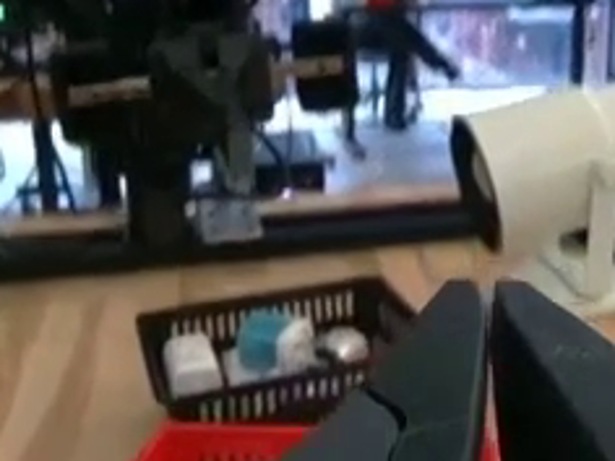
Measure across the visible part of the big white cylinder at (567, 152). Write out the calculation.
Real size ≈ 9.5 cm
Edge pixels: (552, 95), (587, 223)
Size in the image = √((587 − 552)² + (223 − 95)²) = 133 px
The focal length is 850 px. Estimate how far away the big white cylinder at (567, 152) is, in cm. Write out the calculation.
Distance from the camera = focal length × real size / size in the image = 850 × 9.5 / 133 = 60.7 cm
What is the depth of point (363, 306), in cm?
55.1
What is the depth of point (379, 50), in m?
4.078
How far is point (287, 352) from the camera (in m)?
0.474
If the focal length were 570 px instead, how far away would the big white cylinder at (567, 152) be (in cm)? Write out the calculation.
Distance from the camera = focal length × real size / size in the image = 570 × 9.5 / 133 = 40.7 cm
